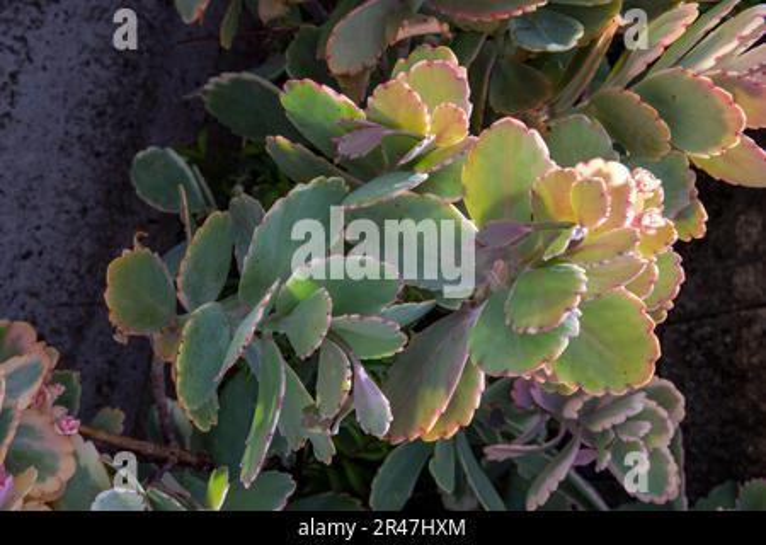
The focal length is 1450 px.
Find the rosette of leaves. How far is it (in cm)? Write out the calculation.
Location: (600, 440)
Edge pixels: (485, 447), (680, 443)
Span in the image = sqrt((680 - 485)^2 + (447 - 443)^2) = 195 px
Real span ≈ 9.2 cm
Distance = focal length * real span / span in the image = 1450 * 9.2 / 195 = 68.4 cm
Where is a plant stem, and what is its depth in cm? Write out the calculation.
Location: (147, 448)
Edge pixels: (80, 431), (211, 465)
Span in the image = sqrt((211 - 80)^2 + (465 - 431)^2) = 135 px
Real span ≈ 6.4 cm
Distance = focal length * real span / span in the image = 1450 * 6.4 / 135 = 68.7 cm
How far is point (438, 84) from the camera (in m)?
0.56
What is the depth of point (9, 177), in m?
0.75
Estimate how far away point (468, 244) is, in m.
0.54
